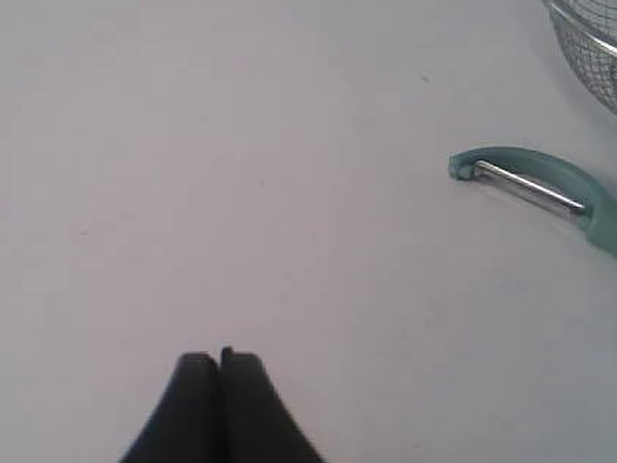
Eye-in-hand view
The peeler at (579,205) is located 26 centimetres from the end effector's fingertips.
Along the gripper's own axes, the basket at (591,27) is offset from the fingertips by 16 centimetres right, 4 centimetres up and 22 centimetres forward.
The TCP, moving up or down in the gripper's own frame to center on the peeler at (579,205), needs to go 4 centimetres down.
